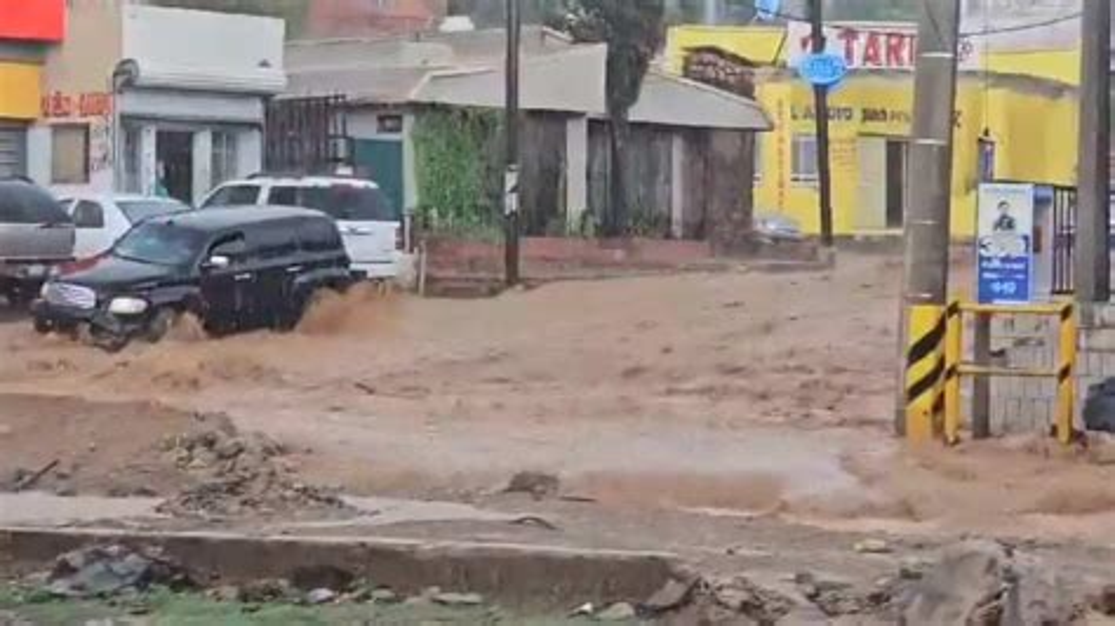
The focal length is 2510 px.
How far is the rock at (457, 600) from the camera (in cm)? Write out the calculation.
Edge pixels: (430, 599), (484, 599)
Physical span ≈ 28.8 cm
Span in the image = 484 - 430 = 54 px
Distance from the camera = focal length * physical span / span in the image = 2510 * 28.8 / 54 = 1338.7 cm
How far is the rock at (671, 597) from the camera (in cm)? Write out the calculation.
Edge pixels: (641, 607), (695, 582)
Physical span ≈ 30.0 cm
Span in the image = sqrt((695 - 641)^2 + (607 - 582)^2) = 60 px
Distance from the camera = focal length * physical span / span in the image = 2510 * 30.0 / 60 = 1255.0 cm
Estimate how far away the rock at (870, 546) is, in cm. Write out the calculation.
Edge pixels: (853, 547), (892, 549)
Physical span ≈ 23.0 cm
Span in the image = sqrt((892 - 853)^2 + (549 - 547)^2) = 39 px
Distance from the camera = focal length * physical span / span in the image = 2510 * 23.0 / 39 = 1480.3 cm
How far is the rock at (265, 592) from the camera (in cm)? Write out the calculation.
Edge pixels: (237, 591), (294, 591)
Physical span ≈ 31.3 cm
Span in the image = 294 - 237 = 57 px
Distance from the camera = focal length * physical span / span in the image = 2510 * 31.3 / 57 = 1378.3 cm
